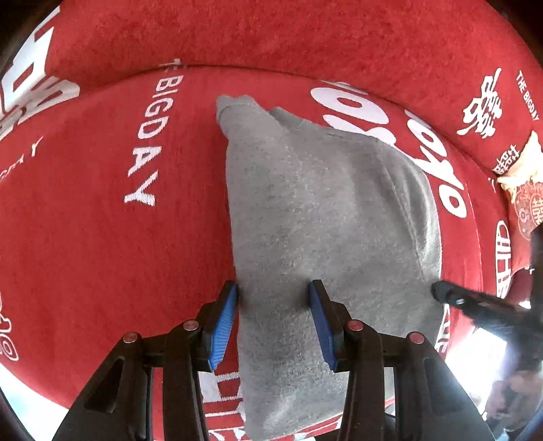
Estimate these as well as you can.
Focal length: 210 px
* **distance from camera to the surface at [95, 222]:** 15.5 centimetres
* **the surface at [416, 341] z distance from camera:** 6.3 centimetres
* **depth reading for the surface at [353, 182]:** 16.8 centimetres
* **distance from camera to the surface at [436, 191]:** 27.7 centimetres
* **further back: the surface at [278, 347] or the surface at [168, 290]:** The surface at [168, 290]
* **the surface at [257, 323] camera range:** 12.1 centimetres
